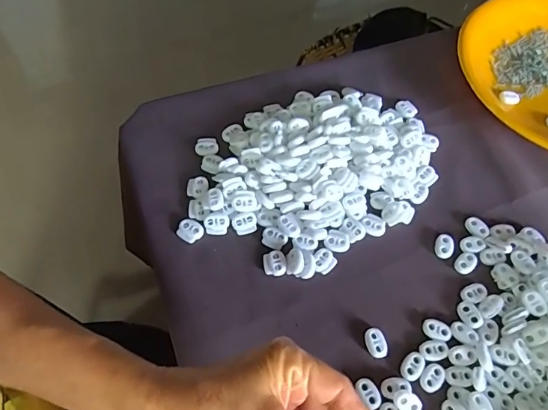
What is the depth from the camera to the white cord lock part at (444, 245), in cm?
38.8
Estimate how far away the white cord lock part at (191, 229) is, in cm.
38.7
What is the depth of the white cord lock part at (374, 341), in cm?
34.7
